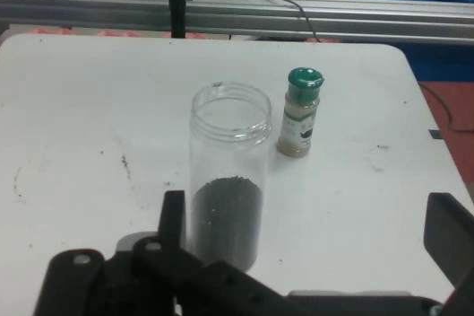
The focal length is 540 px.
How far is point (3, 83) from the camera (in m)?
0.722
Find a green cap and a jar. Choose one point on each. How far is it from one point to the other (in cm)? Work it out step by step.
Green cap: pixel (305, 81), depth ≈ 57.1 cm
Jar: pixel (230, 173), depth ≈ 41.5 cm
Difference in the image plane ≈ 11.6 cm
Depth difference = 57.1 - 41.5 = 15.6 cm
Total distance = √(difference in the image plane² + depth difference²) = √(11.6² + 15.6²) = 19.4 cm
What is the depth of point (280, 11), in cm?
101.2
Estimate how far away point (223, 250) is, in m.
0.472
